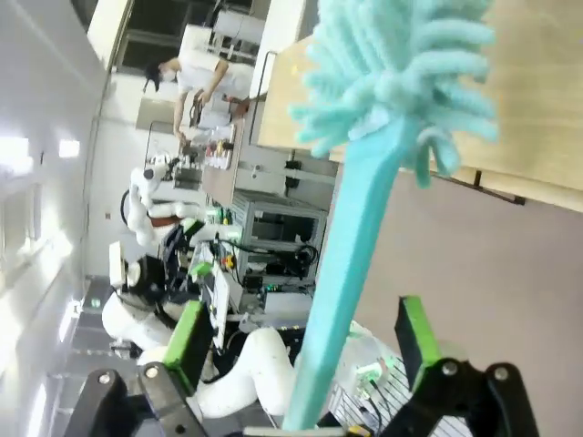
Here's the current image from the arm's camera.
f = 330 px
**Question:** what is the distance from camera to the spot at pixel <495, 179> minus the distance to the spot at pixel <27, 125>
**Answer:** about -195 cm

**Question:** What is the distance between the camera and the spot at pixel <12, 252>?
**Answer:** about 223 cm

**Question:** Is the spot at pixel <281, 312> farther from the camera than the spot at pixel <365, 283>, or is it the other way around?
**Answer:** the spot at pixel <281, 312>

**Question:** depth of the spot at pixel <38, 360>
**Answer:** about 268 cm

